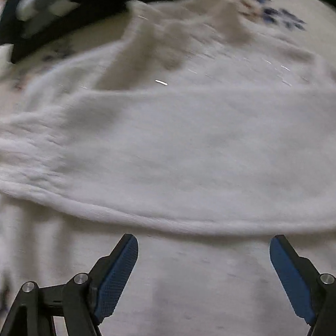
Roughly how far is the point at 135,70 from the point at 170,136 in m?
0.089

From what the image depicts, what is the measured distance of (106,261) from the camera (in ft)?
0.289

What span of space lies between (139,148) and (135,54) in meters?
0.111

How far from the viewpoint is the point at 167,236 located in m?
0.160

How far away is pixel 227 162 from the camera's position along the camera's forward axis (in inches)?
6.41

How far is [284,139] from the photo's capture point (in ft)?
0.510

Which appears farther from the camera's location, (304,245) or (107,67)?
(107,67)

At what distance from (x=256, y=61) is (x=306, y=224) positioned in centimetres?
17.1

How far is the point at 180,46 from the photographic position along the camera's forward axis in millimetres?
197

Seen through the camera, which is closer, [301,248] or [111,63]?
[301,248]

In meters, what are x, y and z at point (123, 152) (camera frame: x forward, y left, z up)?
(0.175, 0.039, 0.013)

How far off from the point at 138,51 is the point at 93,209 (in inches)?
6.56

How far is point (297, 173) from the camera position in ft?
0.485

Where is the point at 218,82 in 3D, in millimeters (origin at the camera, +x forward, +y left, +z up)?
(180, -45, 83)

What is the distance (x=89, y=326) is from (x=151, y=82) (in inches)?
7.79

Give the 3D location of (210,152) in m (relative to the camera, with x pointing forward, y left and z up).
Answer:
(0.167, -0.035, 0.013)

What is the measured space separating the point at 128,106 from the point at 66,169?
0.082m

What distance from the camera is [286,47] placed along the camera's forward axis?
0.595ft

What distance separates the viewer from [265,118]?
0.162 metres

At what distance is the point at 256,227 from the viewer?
144 mm
